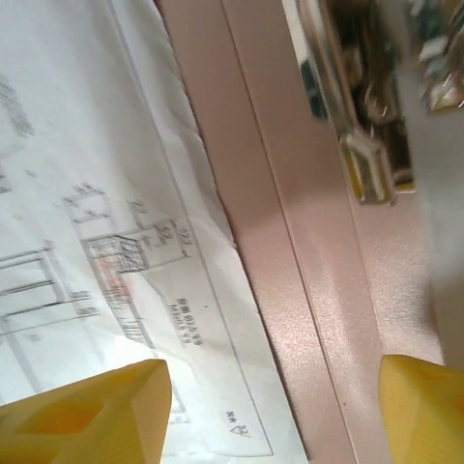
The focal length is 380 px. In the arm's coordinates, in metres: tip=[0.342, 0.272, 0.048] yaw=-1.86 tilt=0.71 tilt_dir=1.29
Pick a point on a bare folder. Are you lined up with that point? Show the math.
Bare folder: at (284, 242)
Going straight down, the gripper lands at: (335, 318)
Error right in the image ≈ -0.016 m
Error up in the image ≈ 0.021 m
Image right, in the arm's axes = (cos(yaw), sin(yaw)) = (cos(-1.86), sin(-1.86)) = (-0.285, -0.958)
Image up, in the arm's axes = (-sin(yaw), cos(yaw)) = (0.958, -0.285)
Move = error right × image right + error up × image up = -0.016 × (-0.285, -0.958) + 0.021 × (0.958, -0.285) = (0.025, 0.009) m
New position = tip + move = (0.342, 0.272) + (0.025, 0.009) = (0.367, 0.281) m
Distance to move = √(0.025² + 0.009²) = 0.027 m
Lined up (within 0.02 m)? 0.027 ≥ 0.02, so no
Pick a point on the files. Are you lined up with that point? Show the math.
Files: at (52, 193)
Going straight down, the gripper lands at: (335, 318)
Error right in the image ≈ -0.080 m
Error up in the image ≈ 0.033 m
Image right, in the arm's axes = (cos(yaw), sin(yaw)) = (cos(-1.86), sin(-1.86)) = (-0.285, -0.958)
Image up, in the arm's axes = (-sin(yaw), cos(yaw)) = (0.958, -0.285)
Move = error right × image right + error up × image up = -0.080 × (-0.285, -0.958) + 0.033 × (0.958, -0.285) = (0.054, 0.067) m
New position = tip + move = (0.342, 0.272) + (0.054, 0.067) = (0.396, 0.339) m
Distance to move = √(0.054² + 0.067²) = 0.086 m
Lined up (within 0.02 m)? 0.086 ≥ 0.02, so no
